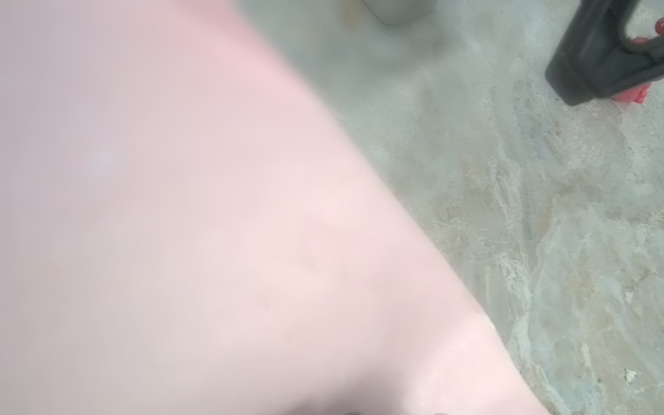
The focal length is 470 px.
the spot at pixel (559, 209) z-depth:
0.256m
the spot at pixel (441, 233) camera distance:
0.222m
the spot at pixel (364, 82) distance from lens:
0.243m
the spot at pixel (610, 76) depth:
0.121m
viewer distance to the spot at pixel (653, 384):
0.231m
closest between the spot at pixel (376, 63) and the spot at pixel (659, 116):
the spot at pixel (376, 63)
